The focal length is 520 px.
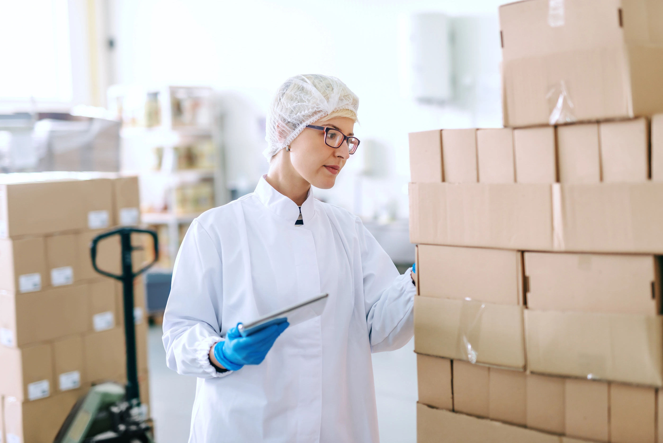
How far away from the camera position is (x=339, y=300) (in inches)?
60.1

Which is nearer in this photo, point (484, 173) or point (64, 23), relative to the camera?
point (484, 173)

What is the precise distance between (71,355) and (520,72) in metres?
2.48

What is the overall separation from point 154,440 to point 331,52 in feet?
11.7

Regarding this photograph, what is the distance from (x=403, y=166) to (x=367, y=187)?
1.39 feet

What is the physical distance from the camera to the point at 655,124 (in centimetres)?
94

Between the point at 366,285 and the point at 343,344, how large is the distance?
0.21m

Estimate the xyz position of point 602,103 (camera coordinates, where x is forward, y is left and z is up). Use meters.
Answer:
(0.99, -0.52, 0.23)

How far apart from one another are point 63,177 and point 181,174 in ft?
10.1

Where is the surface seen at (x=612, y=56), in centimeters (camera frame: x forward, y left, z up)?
(99, -53, 31)

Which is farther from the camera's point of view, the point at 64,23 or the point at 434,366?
the point at 64,23

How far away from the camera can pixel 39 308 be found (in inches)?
97.4

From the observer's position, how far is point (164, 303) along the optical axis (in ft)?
16.9

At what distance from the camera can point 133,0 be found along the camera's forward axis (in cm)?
635

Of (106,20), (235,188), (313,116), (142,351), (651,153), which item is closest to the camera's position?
(651,153)

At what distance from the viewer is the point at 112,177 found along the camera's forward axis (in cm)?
279

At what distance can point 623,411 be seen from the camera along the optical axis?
3.25 ft

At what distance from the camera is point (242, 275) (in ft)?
4.66

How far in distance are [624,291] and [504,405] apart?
0.36m

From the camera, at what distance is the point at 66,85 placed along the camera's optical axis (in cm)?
623

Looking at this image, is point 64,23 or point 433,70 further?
point 64,23

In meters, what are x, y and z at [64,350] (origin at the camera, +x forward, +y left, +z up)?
(2.56, 1.32, -0.64)

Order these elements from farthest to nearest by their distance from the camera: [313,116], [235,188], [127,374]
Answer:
[235,188], [127,374], [313,116]
